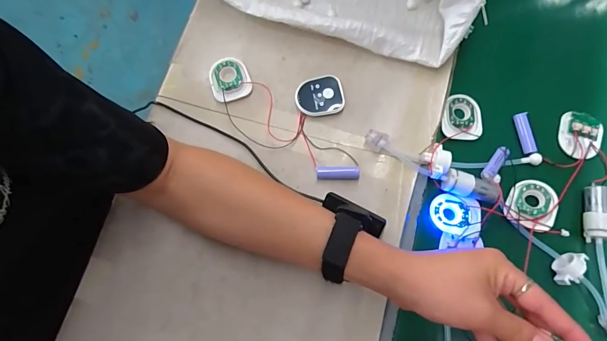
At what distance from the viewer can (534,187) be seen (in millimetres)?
394

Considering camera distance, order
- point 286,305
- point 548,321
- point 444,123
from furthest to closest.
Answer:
1. point 444,123
2. point 286,305
3. point 548,321

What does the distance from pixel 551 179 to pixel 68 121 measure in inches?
19.40

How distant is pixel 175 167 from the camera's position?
0.322 metres

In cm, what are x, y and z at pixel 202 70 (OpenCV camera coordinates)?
(-12.9, -12.8, 43.8)

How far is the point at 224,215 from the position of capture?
0.320 meters

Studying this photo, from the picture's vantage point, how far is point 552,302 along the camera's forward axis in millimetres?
260

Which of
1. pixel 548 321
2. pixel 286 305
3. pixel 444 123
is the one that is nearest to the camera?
pixel 548 321

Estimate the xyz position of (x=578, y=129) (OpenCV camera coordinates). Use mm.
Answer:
(335, -51, 417)

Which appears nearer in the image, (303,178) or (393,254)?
(393,254)

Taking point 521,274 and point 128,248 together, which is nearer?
point 521,274

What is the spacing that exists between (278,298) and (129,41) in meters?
1.450

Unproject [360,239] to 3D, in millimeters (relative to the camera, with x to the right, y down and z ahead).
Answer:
(50, 61, 298)

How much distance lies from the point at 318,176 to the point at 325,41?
0.185 meters

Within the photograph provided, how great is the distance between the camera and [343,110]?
1.387 ft

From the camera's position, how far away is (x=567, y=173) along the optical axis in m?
0.408

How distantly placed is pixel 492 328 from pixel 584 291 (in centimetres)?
20.5

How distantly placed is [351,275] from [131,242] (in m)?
0.256

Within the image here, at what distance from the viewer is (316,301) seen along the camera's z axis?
37.6 centimetres

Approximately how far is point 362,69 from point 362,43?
37 mm

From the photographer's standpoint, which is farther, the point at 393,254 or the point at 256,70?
the point at 256,70

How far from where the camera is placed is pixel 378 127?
0.414m

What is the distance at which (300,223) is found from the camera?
1.008ft
